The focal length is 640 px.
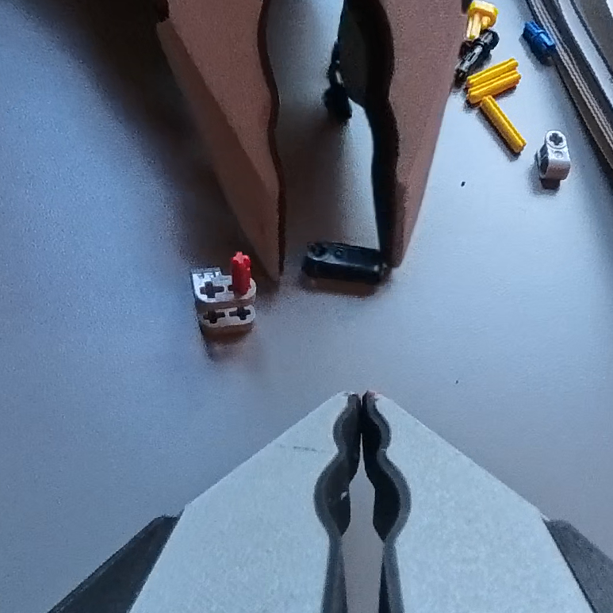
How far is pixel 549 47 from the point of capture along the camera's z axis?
25.8 centimetres

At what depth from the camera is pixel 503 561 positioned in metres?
0.080

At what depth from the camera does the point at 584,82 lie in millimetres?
246

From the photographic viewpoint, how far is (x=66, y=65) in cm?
23.3

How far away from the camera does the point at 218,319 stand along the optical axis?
0.592 feet

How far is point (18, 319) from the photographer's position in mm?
180

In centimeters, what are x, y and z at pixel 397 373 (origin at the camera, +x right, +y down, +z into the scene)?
(2.7, 2.2, 18.0)

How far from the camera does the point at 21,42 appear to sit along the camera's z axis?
236mm

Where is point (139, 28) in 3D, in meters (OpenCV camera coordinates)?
(-0.052, -0.084, 0.246)

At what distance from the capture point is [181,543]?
0.087 m

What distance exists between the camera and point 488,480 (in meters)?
0.098
